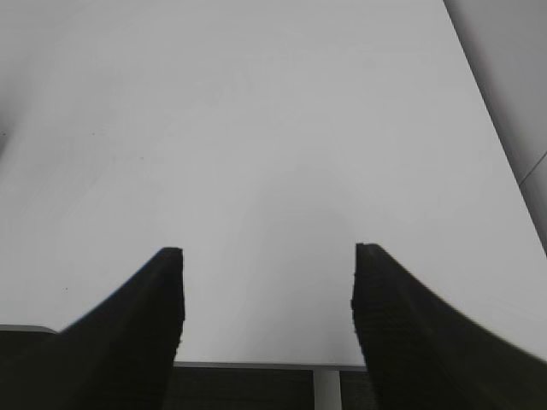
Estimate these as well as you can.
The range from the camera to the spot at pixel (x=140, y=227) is 0.39 m.
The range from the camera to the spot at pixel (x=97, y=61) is 0.52 m.
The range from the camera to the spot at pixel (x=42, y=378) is 0.06 m.
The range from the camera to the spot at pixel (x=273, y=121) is 0.47 m.
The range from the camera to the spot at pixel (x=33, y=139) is 0.45 m.
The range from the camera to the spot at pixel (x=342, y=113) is 0.48 m.
